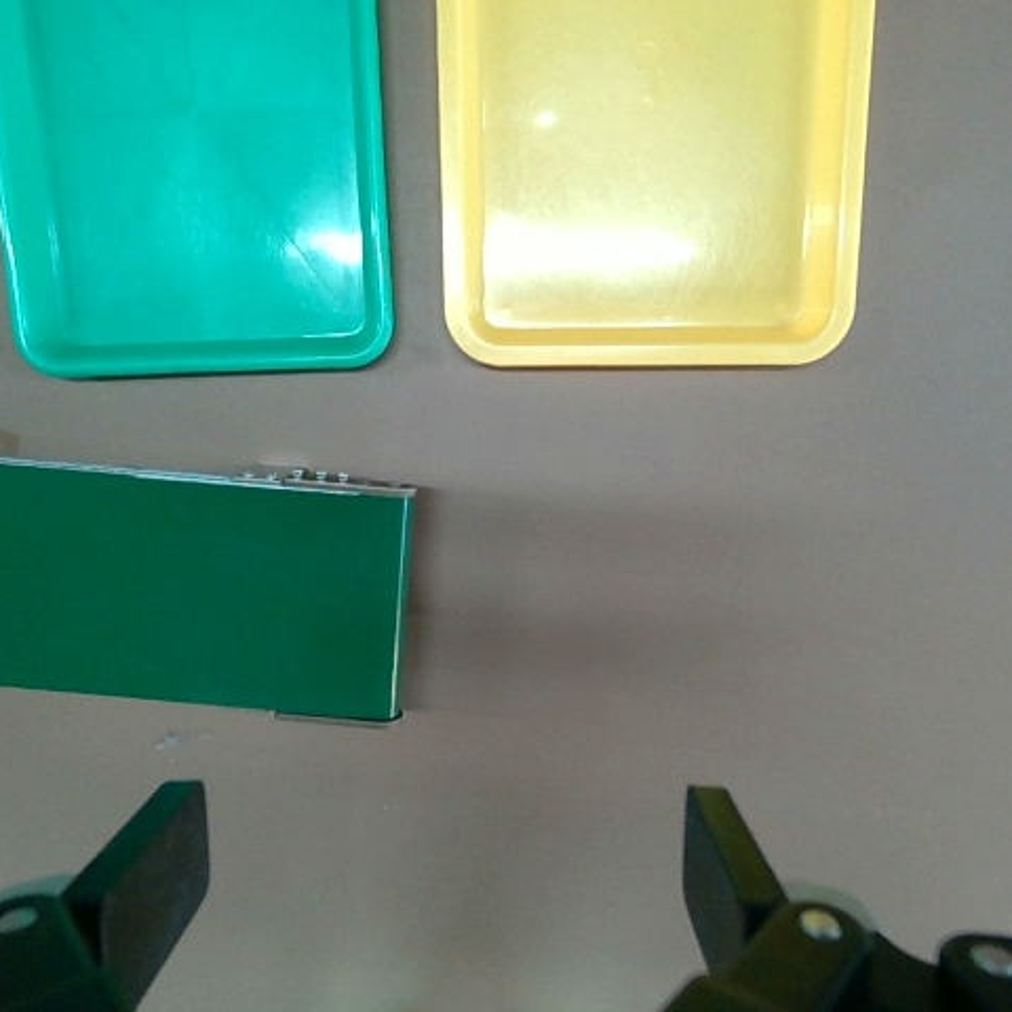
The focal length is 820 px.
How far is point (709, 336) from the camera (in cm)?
54.2
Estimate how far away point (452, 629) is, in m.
0.59
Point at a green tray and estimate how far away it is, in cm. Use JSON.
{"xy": [186, 146], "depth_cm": 53.4}
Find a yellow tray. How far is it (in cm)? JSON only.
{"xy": [654, 159], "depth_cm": 53.1}
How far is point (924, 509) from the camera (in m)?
0.57
